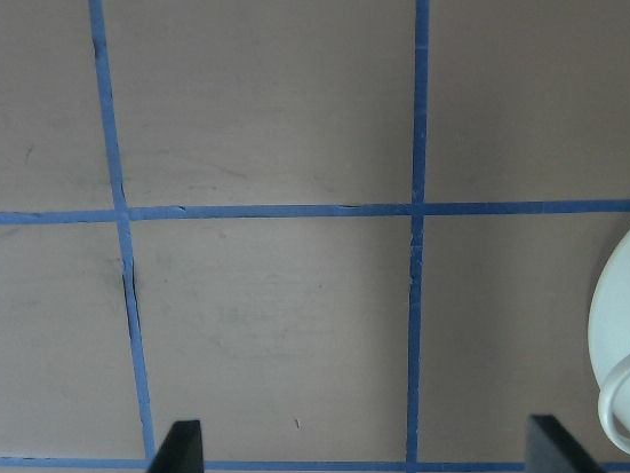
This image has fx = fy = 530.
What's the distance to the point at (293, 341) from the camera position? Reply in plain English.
That's 0.455 m.

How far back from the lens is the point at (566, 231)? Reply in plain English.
0.418 m, roughly.

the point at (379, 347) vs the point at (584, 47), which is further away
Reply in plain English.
That's the point at (379, 347).

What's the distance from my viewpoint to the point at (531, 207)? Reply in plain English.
The point at (531, 207) sits about 0.415 m away.

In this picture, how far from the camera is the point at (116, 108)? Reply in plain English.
Maybe 0.413 m.

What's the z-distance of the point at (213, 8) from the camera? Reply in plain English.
0.391 m from the camera.

